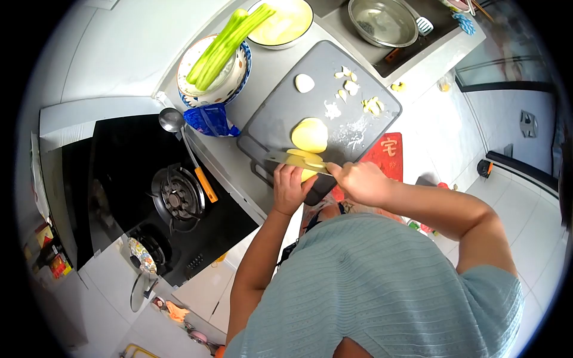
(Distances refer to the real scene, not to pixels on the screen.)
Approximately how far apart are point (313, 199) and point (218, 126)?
326mm

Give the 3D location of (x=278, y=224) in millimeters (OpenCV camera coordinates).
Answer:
(-39, 90, 416)

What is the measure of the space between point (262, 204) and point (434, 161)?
4.562ft

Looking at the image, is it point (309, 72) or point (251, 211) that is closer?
point (309, 72)

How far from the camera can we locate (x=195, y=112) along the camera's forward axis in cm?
36.9

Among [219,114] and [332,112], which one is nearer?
[219,114]

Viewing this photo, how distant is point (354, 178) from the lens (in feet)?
0.996

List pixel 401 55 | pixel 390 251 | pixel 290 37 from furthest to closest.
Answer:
pixel 401 55 > pixel 290 37 > pixel 390 251

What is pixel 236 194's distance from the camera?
54.7 cm

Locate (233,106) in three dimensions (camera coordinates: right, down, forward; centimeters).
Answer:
(-17.2, -22.0, 45.5)

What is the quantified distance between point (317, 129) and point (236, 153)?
24.0 centimetres

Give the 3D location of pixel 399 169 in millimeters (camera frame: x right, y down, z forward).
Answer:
(802, -119, 1243)

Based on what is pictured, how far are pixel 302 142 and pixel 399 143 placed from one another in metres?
1.075

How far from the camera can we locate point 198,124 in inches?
15.93

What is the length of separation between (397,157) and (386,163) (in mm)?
104

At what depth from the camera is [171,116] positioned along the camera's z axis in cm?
43.1

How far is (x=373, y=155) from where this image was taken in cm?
125.0

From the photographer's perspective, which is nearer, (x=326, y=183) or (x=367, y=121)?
(x=367, y=121)

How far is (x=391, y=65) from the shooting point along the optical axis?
0.513 m

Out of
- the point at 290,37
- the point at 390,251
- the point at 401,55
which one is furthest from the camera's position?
the point at 401,55

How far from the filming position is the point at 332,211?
1.513 feet

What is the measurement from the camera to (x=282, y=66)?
40.6cm

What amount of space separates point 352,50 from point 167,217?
0.831 m
